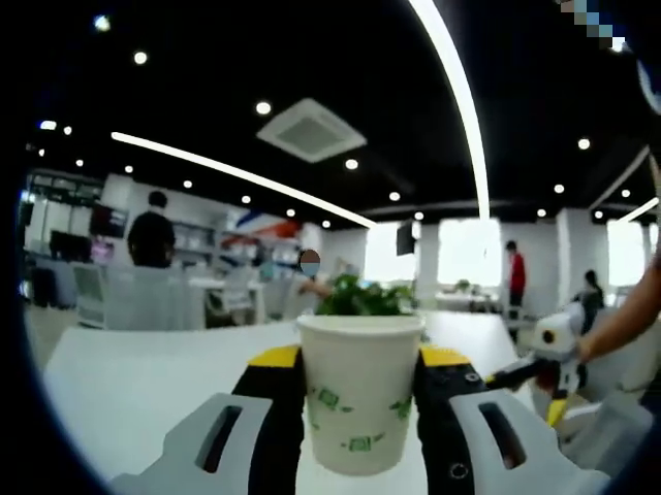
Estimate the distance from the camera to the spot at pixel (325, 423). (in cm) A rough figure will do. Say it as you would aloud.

Eight centimetres

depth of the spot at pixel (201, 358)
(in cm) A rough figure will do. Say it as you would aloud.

Fifty-three centimetres

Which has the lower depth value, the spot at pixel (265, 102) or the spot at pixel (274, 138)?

The spot at pixel (265, 102)

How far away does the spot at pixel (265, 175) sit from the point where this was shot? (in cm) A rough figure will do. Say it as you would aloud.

Three hundred eighty-nine centimetres

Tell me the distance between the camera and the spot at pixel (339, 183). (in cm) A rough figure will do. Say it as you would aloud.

Four hundred twenty-three centimetres

